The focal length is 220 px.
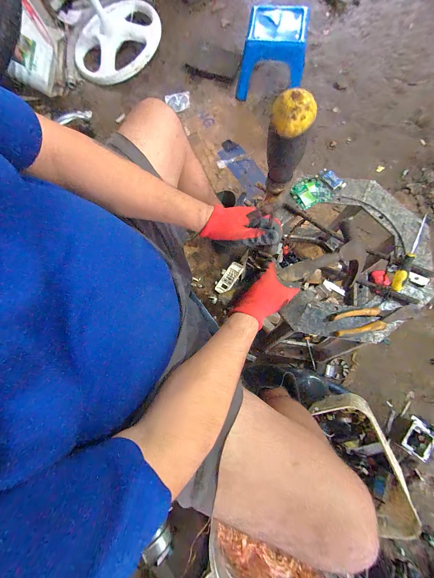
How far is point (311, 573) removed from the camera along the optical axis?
44.6 cm

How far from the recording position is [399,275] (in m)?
0.450

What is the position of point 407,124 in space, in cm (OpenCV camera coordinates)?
(88.8, -77.0, 101.9)

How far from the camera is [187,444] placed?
22.9 centimetres

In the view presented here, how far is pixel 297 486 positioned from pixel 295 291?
0.285 m

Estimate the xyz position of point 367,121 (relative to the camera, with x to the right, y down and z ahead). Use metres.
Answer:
(0.722, -0.801, 1.043)

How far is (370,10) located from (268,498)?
2007 mm

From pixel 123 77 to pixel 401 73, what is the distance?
1.375 metres

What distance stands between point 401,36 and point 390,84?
0.281 metres

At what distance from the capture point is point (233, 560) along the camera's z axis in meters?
0.470

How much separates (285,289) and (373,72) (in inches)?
58.46

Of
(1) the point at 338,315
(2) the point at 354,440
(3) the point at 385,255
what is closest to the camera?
(1) the point at 338,315

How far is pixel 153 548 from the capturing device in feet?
1.826

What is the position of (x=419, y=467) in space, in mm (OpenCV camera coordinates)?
(599, 529, 646)

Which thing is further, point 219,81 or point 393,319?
point 219,81

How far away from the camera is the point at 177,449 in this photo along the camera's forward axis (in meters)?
0.223

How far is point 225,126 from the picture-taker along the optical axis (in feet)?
3.289

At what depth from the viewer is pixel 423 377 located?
0.736 metres

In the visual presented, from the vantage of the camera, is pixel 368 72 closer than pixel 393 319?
No

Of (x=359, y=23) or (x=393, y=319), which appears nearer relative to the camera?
(x=393, y=319)

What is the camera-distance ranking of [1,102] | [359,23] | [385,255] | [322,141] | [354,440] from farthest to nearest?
1. [359,23]
2. [322,141]
3. [354,440]
4. [385,255]
5. [1,102]

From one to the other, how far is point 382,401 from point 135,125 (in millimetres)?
1037

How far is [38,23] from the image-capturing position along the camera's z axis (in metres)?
1.013
